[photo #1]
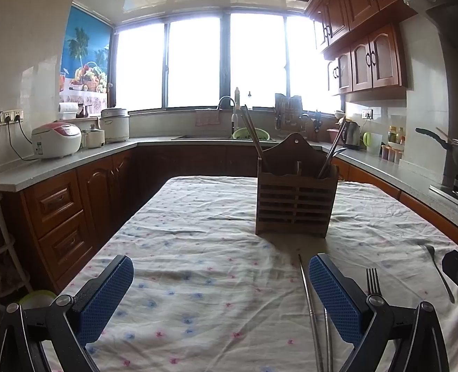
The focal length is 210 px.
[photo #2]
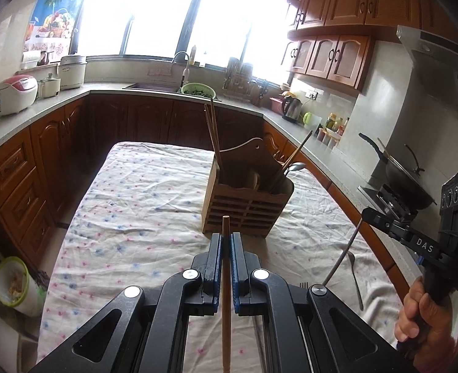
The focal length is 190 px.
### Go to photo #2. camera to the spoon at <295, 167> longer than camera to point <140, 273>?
Yes.

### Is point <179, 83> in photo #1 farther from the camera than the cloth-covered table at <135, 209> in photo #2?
Yes.

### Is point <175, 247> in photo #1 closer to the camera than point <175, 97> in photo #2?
Yes.

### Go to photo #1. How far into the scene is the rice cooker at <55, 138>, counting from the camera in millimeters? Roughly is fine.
897 mm.

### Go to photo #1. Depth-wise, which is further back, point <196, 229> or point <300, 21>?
Point <300, 21>.

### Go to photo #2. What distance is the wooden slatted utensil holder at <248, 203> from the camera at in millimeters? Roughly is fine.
335 mm.

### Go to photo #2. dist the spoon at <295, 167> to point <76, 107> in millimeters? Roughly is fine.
1415 mm.

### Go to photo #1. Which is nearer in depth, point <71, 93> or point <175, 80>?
Point <71, 93>.

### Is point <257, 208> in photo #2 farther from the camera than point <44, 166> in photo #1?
No.

